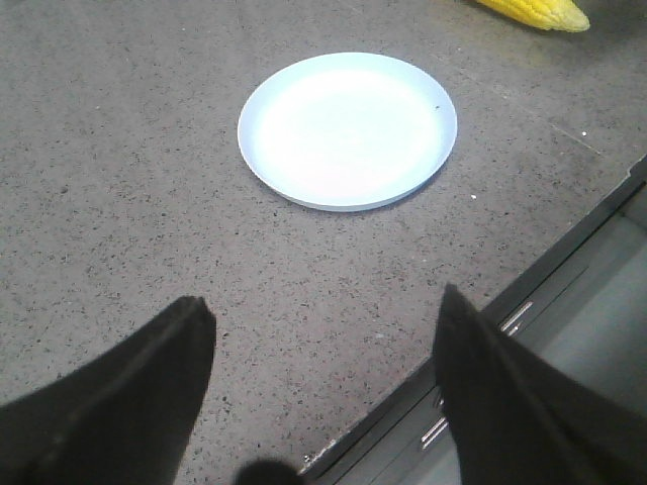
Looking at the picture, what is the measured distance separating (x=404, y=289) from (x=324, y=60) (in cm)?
24.5

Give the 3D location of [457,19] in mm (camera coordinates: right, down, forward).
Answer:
(140, -211, 526)

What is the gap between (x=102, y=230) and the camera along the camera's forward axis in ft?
1.284

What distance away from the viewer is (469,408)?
0.098m

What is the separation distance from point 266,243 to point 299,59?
8.89 inches

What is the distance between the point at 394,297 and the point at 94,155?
29.4cm

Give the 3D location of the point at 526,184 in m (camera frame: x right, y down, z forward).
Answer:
(0.158, -0.028, 0.389)

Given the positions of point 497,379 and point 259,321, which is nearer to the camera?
point 497,379

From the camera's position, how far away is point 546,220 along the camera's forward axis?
1.207 feet

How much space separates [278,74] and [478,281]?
0.261 m

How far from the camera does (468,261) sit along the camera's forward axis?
13.88 inches

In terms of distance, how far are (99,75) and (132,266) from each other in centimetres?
24.8

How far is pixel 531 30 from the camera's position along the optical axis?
505 mm

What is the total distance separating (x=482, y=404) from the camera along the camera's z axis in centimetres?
9.2

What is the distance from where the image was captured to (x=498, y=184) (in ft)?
1.285

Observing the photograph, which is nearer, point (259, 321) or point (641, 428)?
point (641, 428)

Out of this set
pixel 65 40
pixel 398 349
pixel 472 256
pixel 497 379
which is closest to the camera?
pixel 497 379

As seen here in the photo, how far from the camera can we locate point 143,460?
0.086 metres

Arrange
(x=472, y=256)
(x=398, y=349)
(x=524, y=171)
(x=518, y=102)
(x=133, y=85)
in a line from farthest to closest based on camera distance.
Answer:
1. (x=133, y=85)
2. (x=518, y=102)
3. (x=524, y=171)
4. (x=472, y=256)
5. (x=398, y=349)

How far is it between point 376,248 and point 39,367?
0.789ft

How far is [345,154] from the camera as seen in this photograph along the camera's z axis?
415 mm

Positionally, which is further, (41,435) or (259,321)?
(259,321)

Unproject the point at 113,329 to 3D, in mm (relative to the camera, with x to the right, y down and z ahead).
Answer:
(-144, 75, 340)
